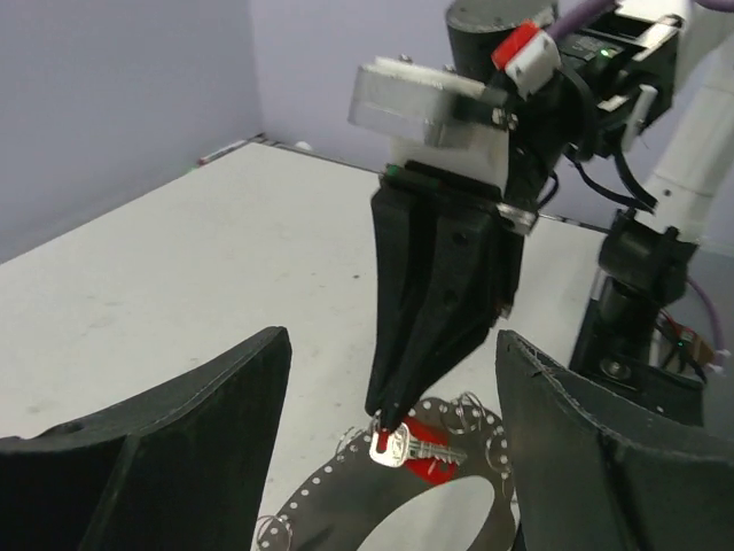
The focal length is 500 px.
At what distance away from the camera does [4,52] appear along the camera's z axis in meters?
0.65

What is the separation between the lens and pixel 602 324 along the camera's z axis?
1.827 ft

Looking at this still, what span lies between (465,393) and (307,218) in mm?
404

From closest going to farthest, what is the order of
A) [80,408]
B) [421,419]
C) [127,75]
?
1. [421,419]
2. [80,408]
3. [127,75]

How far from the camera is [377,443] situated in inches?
10.46

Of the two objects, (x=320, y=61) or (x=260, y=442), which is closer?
(x=260, y=442)

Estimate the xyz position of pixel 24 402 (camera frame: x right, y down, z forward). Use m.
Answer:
(-0.328, 0.122, 0.499)

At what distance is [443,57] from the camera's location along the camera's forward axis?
82.3cm

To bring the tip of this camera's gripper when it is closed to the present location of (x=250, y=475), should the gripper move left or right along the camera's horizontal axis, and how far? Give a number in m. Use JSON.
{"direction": "left", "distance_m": 0.034}

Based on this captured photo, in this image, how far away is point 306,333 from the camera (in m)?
0.58

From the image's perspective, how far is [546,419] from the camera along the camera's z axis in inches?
3.59

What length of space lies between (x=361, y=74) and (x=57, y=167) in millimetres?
724

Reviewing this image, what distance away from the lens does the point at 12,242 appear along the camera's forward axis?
2.415 feet

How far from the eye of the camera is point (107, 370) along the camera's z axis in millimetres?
533

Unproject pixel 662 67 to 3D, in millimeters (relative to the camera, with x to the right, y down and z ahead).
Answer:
(175, -123, 279)

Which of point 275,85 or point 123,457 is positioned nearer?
point 123,457

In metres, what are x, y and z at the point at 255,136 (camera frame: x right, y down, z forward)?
(-0.239, -0.301, 1.098)

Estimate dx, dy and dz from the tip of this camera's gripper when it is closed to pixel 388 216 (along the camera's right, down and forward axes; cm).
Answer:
(0.3, -4.7, 8.7)

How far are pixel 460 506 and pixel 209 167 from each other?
75.9 centimetres

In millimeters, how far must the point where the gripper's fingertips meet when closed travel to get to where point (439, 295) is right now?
94

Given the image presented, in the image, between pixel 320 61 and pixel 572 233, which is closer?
pixel 572 233

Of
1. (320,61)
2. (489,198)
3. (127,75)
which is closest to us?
(489,198)

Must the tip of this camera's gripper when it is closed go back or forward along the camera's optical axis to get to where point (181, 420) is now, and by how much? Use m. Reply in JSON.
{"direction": "back", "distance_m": 0.065}

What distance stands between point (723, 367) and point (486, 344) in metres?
0.27

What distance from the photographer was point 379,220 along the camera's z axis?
24.1cm

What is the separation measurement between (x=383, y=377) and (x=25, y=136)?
0.69m

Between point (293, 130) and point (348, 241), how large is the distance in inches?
17.34
